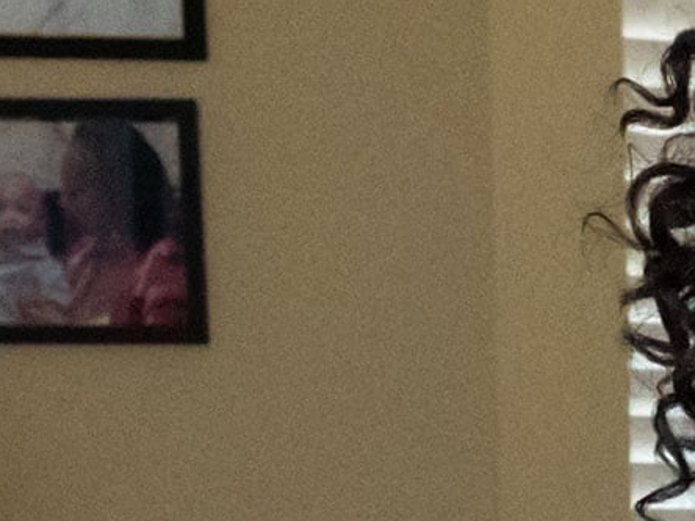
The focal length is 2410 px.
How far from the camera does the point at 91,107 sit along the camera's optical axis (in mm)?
3300

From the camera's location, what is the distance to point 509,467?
3.25m

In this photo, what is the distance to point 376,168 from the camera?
3329 mm

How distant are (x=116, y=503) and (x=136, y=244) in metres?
0.37

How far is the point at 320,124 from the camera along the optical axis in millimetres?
3327

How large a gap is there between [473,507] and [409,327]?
10.4 inches

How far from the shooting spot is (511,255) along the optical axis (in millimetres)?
3248

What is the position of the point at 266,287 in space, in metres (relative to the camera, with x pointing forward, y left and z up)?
(3.35, 0.11, -0.04)

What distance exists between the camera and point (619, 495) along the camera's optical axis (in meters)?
3.24

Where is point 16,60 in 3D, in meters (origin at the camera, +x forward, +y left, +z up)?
(3.31, 0.45, 0.27)

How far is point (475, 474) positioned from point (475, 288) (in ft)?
0.85

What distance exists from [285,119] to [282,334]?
0.30 m

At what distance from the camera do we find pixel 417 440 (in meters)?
3.36

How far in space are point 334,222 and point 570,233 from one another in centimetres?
34

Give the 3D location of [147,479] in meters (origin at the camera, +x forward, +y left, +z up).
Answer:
(3.39, 0.28, -0.31)

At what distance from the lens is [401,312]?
3.34 metres

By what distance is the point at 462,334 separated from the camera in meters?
3.32
